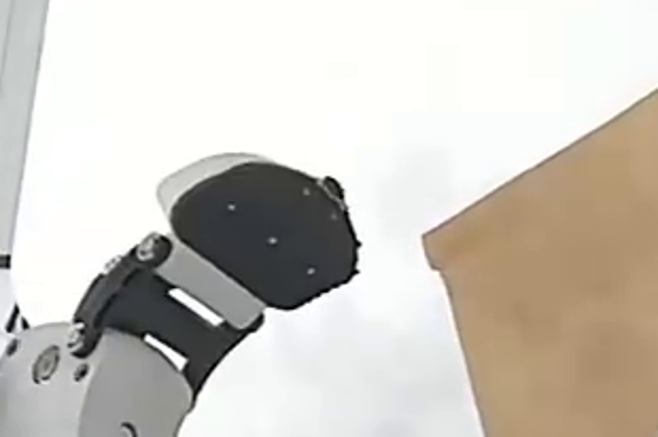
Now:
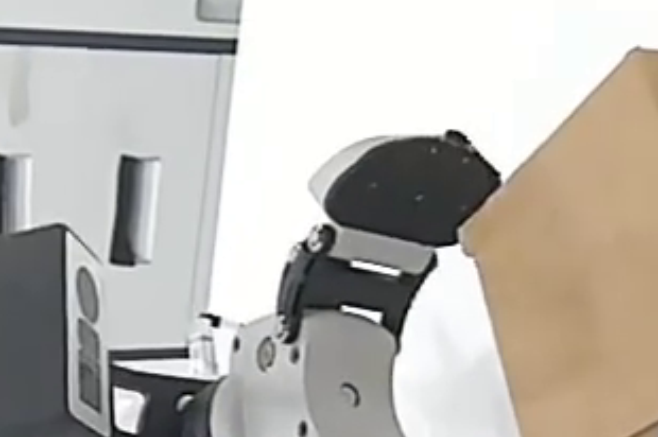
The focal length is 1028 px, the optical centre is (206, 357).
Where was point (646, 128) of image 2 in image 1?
out of view
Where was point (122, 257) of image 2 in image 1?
out of view
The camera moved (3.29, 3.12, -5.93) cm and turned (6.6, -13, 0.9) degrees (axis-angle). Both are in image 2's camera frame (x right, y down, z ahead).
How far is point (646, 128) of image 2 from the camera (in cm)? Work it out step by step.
Match in image 1: out of view, so can't triangulate
Depth by eye ≈ 21.9 cm
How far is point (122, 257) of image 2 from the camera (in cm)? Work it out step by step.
Match in image 1: out of view, so can't triangulate
Depth by eye ≈ 106.9 cm
